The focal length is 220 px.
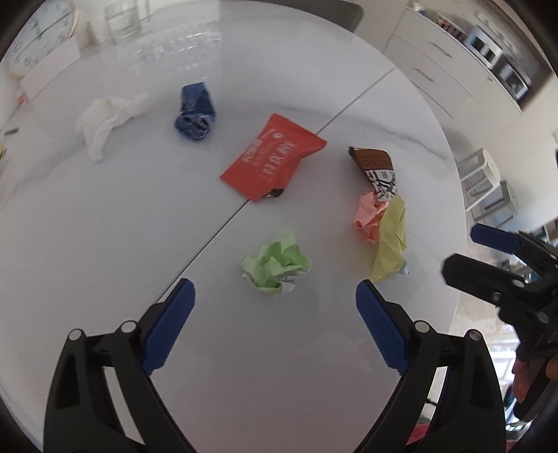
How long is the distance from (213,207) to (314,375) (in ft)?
0.489

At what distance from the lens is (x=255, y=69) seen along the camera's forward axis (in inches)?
9.18

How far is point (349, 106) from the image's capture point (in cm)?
23.1

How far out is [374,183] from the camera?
159 millimetres

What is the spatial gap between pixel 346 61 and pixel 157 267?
42.3 cm

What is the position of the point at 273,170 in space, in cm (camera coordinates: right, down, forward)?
(-0.1, -4.2, 15.5)

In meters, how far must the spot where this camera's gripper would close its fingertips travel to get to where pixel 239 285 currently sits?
0.029

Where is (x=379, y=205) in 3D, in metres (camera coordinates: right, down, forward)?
(0.081, -0.017, 0.152)

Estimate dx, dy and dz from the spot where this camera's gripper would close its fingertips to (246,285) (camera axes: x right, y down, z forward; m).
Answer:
(-0.020, 0.005, 0.014)

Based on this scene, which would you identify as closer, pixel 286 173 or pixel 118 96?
pixel 286 173

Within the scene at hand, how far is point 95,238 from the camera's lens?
0.135 metres

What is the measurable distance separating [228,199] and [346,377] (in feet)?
0.556

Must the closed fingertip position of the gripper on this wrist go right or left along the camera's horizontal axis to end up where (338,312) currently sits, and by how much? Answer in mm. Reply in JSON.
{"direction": "right", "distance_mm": 47}

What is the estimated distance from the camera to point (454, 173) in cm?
23.3

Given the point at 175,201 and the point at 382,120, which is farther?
the point at 382,120

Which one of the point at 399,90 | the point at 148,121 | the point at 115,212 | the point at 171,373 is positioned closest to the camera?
the point at 171,373

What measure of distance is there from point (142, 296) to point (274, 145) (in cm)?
15.2

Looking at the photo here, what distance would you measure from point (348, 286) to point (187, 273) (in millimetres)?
120

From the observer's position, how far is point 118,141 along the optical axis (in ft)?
0.551

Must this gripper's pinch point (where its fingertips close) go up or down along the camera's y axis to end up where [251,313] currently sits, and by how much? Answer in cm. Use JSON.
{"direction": "down", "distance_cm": 2.5}

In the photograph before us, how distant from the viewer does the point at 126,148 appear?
0.166 meters

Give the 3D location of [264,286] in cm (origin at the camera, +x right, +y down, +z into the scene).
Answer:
(-0.6, 3.5, 12.5)

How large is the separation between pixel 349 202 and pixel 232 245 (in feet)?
0.346

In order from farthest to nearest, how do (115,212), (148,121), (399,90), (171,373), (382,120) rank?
1. (399,90)
2. (382,120)
3. (148,121)
4. (115,212)
5. (171,373)

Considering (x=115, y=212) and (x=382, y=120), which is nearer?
(x=115, y=212)

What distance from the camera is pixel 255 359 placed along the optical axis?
0.419 ft

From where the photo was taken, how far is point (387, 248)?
13.7 centimetres
